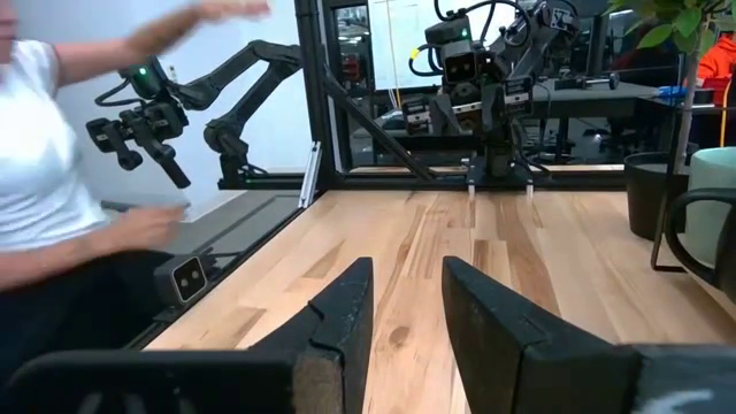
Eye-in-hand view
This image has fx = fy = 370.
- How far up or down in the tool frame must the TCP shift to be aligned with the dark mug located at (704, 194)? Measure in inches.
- down: 1.5 in
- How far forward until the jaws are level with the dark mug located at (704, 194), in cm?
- about 18.8 cm
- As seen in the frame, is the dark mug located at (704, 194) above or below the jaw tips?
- above
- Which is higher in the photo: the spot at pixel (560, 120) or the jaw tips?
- the spot at pixel (560, 120)
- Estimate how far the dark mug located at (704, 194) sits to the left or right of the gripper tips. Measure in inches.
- right: 10.1 in
